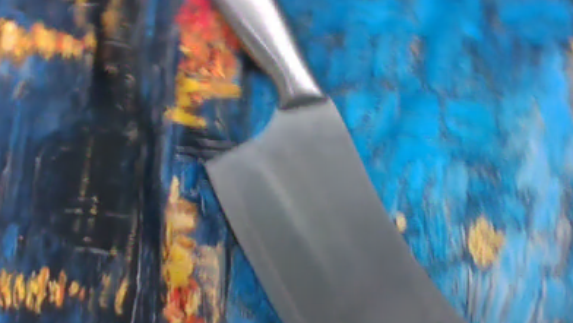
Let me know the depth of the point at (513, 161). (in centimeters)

I'd estimate 35.8 centimeters.

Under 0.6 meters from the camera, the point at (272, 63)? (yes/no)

Yes

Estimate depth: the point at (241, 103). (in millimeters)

Close to 372 millimeters.

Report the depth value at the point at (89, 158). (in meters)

Depth: 0.381 meters.

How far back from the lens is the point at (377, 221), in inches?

It's roughly 14.3 inches from the lens.

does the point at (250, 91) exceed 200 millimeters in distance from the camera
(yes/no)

Yes

